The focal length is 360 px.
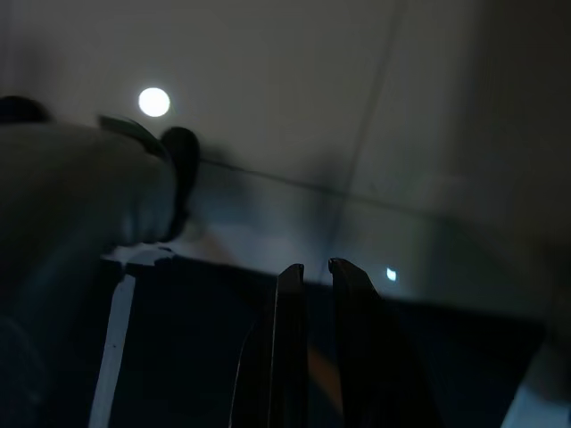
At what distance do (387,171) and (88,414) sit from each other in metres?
0.715

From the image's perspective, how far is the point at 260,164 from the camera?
0.614 meters

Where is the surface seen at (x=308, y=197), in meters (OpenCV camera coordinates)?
(0.039, -0.022, 0.635)

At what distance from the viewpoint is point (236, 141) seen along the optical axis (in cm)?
60.2

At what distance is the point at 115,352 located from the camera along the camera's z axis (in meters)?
0.646

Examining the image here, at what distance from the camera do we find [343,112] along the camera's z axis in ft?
2.010

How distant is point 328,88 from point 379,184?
0.188m

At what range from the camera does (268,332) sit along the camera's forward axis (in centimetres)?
7.4

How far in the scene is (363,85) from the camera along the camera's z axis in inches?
23.88

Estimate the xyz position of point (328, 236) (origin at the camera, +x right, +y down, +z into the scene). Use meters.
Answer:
(0.077, 0.048, 0.652)

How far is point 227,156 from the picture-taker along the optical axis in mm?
604

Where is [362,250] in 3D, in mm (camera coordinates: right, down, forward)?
(141, 74, 665)

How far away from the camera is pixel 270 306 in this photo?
0.080 m

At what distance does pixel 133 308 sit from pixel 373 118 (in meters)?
0.531

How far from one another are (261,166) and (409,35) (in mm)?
328

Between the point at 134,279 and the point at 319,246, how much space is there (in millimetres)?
328

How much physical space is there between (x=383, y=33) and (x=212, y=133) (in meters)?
0.325

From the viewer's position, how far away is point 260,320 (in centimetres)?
7.9
